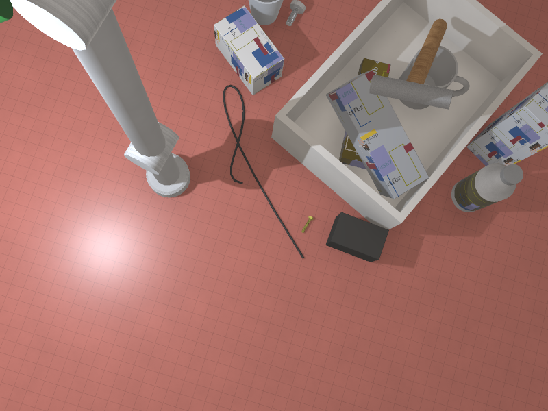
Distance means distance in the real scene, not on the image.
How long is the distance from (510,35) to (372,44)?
239 mm

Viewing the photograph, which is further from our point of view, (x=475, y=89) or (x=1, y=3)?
(x=475, y=89)

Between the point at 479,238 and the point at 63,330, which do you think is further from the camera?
the point at 479,238

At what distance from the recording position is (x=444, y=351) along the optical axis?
0.965 m

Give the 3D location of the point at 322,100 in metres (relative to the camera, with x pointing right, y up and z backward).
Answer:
(0.088, 0.191, -1.027)

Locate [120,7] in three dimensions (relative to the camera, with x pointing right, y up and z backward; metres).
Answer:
(-0.282, 0.365, -1.039)

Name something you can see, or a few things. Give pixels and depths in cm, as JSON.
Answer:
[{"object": "block", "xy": [357, 237], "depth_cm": 92.7}, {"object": "bolt", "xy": [296, 10], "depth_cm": 103.7}, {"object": "box", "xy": [377, 136], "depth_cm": 87.2}]

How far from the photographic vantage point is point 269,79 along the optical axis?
39.44 inches

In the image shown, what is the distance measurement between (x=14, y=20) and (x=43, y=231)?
392 mm

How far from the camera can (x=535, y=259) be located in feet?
3.286

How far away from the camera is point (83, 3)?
36.8 centimetres

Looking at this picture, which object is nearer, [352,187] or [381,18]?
[352,187]

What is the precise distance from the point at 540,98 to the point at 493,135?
0.122 metres

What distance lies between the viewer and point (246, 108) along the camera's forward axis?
1.020 metres

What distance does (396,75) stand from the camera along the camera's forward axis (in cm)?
104.3

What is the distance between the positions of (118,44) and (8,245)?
62.8 centimetres

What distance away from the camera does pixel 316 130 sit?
1017 mm

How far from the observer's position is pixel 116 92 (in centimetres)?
52.5
